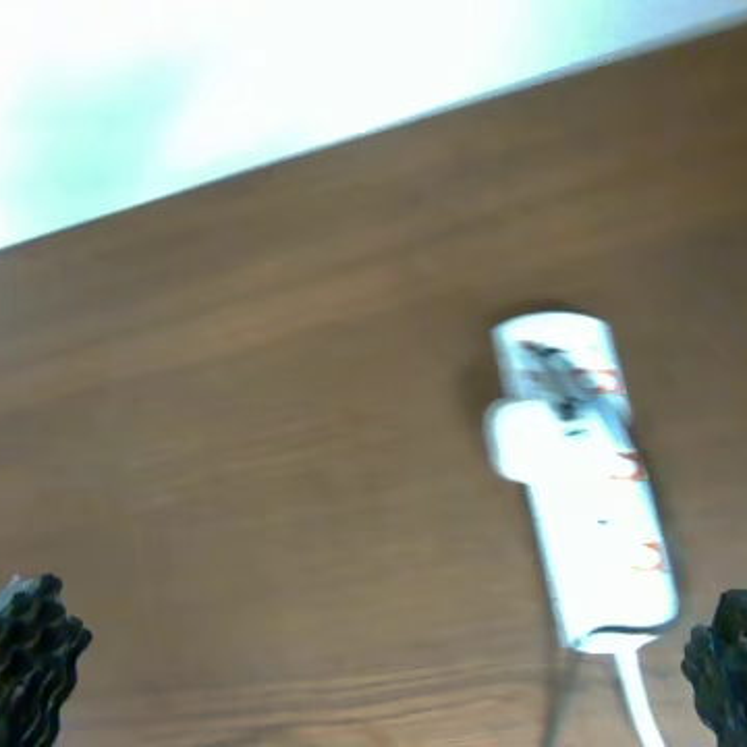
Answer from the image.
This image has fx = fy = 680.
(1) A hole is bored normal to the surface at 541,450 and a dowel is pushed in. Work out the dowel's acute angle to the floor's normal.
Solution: 15 degrees
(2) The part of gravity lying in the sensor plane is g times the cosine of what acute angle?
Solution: 69 degrees
